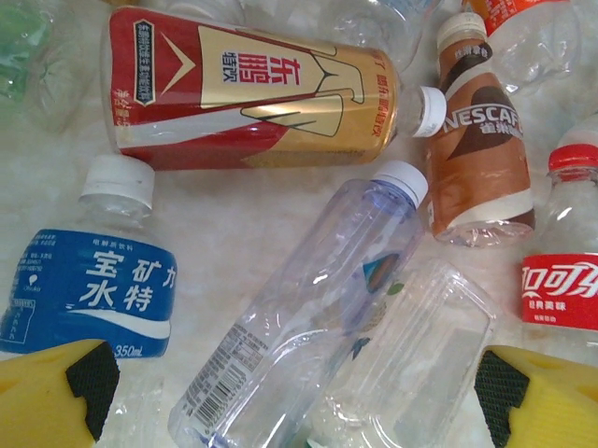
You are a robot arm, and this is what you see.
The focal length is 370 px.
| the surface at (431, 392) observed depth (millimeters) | 236 |
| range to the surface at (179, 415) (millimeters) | 186 |
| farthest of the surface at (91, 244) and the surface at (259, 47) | surface at (259, 47) |
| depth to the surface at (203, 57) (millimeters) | 159 |
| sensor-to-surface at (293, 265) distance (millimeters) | 213 |
